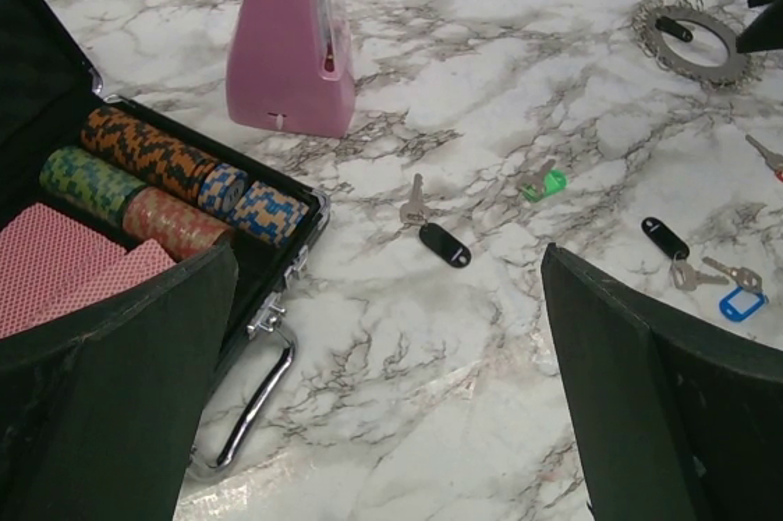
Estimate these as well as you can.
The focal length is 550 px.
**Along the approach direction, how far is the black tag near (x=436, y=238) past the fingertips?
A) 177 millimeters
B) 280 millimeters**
A) 177 millimeters

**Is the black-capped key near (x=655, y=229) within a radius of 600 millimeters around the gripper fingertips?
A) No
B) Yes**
B) Yes

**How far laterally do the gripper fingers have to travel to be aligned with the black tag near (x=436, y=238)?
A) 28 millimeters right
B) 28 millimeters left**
A) 28 millimeters right

